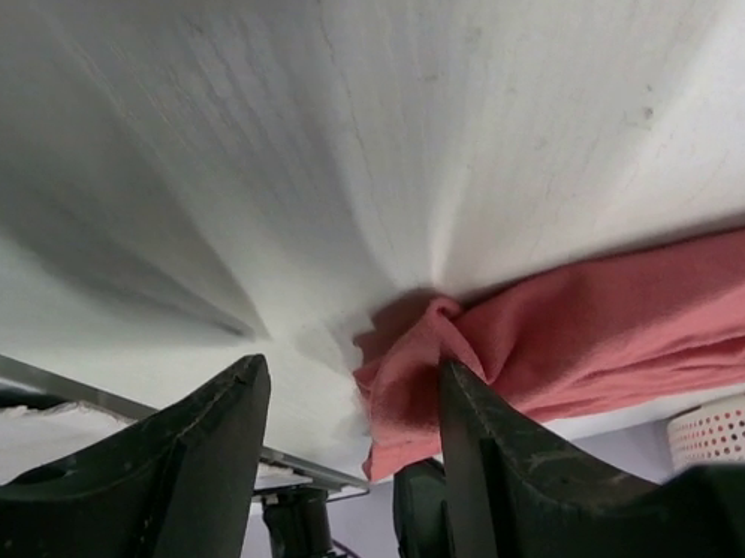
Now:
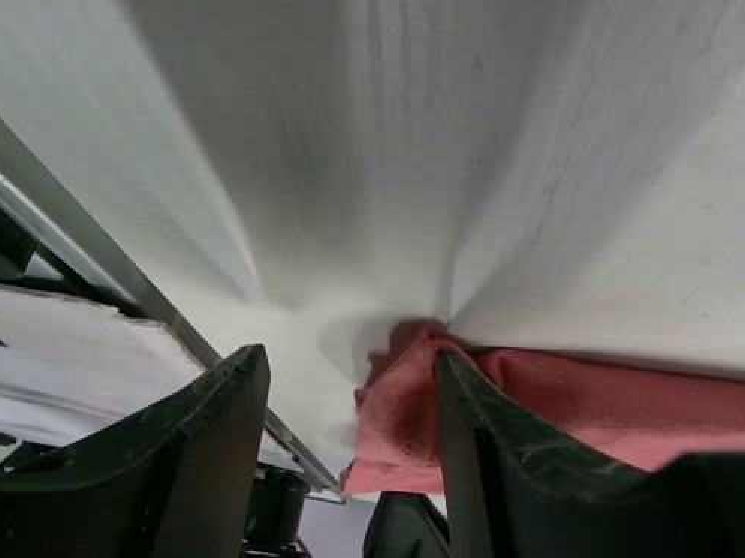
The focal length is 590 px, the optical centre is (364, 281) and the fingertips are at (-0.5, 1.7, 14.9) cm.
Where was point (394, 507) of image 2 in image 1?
[409, 481]
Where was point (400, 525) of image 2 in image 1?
[420, 496]
